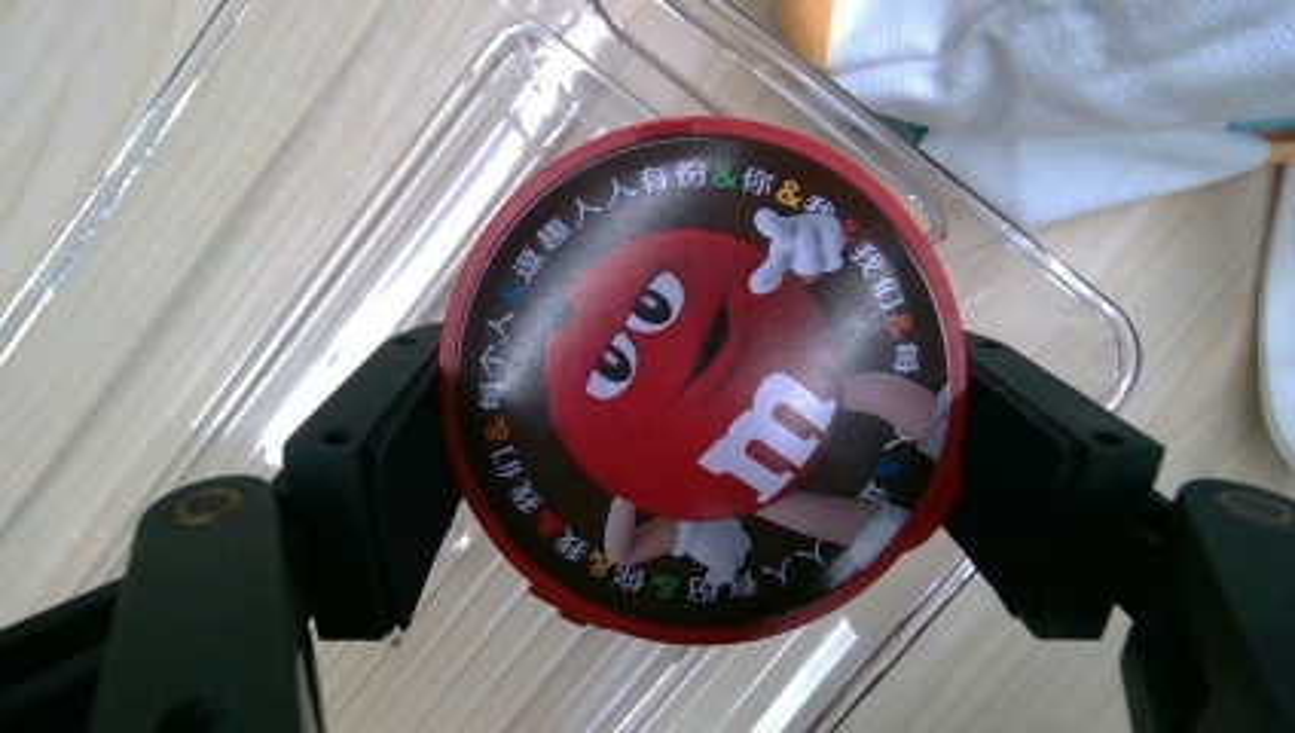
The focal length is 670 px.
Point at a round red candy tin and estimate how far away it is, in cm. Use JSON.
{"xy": [704, 371], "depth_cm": 7.2}
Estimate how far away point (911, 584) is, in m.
0.183
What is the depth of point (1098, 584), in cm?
6.8
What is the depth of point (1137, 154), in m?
0.158
